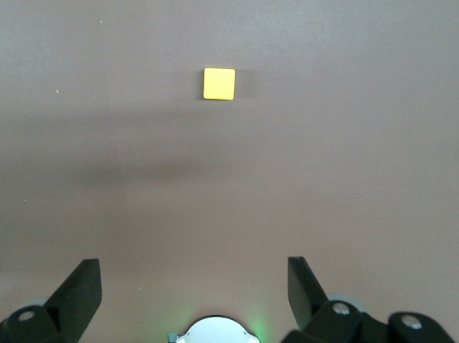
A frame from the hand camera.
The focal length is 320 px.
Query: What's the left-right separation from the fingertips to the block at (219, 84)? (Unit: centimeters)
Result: Right: 2.1 centimeters.
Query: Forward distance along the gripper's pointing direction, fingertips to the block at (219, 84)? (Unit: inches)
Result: 14.9 inches.
